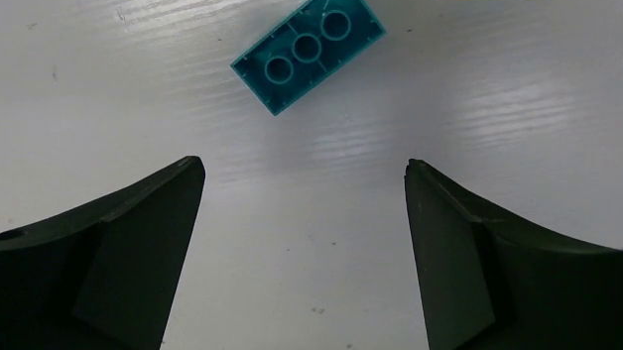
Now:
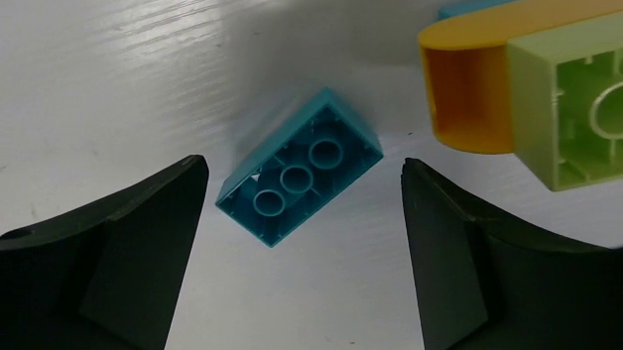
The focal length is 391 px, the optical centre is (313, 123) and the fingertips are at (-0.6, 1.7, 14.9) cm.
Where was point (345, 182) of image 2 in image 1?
[350, 56]
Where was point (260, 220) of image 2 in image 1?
[268, 86]
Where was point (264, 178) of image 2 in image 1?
[277, 44]
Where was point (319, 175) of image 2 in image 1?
[327, 46]
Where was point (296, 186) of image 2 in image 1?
[305, 55]
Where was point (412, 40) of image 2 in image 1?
out of view
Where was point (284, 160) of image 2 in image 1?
[297, 29]
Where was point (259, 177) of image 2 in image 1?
[273, 42]
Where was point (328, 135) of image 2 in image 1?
[340, 7]
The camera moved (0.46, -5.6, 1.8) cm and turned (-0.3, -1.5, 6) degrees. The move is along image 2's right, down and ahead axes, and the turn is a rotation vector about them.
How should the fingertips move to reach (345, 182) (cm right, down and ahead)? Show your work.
Match in image 1: (350, 56)
Lens distortion: small
Corrected for the turn = (350, 56) rotated by (0.3, 1.5, -6) degrees = (353, 50)
Parallax in y = 50 − 182 = -132 px
Pixels from centre = 50 − 123 = -73 px
Depth = (focal length × move down − pixels from centre × move ahead) / parallax = (391 × (-5.6) − (-73) × 1.8) / (-132) = (-2189.6 − (-131.4)) / (-132) = -2058.2 / (-132) = 15.6 cm
Right of the camera = (x − centre x) × depth / focal length = (345 − 313) × 15.6 / 391 = 1.3 cm
Down from the camera = (y − centre y) × depth / focal length = (182 − 123) × 15.6 / 391 = 2.4 cm
Offset = (right, down, depth) − fingertips = (1.3, 2.4, 15.6) − (-0.6, 1.7, 14.9) = (1.9, 0.7, 0.7) cm
Between the fingers? yes
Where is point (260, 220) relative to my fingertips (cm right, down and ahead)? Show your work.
Match in image 1: (268, 86)
Lens distortion: small
Corrected for the turn = (268, 86) rotated by (0.3, 1.5, -6) degrees = (275, 88)
Parallax in y = 88 − 220 = -132 px
Pixels from centre = 88 − 123 = -35 px
Depth = (focal length × move down − pixels from centre × move ahead) / parallax = (391 × (-5.6) − (-35) × 1.8) / (-132) = (-2189.6 − (-63)) / (-132) = -2126.6 / (-132) = 16.1 cm
Right of the camera = (x − centre x) × depth / focal length = (260 − 313) × 16.1 / 391 = -2.2 cm
Down from the camera = (y − centre y) × depth / focal length = (220 − 123) × 16.1 / 391 = 4.0 cm
Offset = (right, down, depth) − fingertips = (-2.2, 4.0, 16.1) − (-0.6, 1.7, 14.9) = (-1.6, 2.3, 1.2) cm
Between the fingers? no
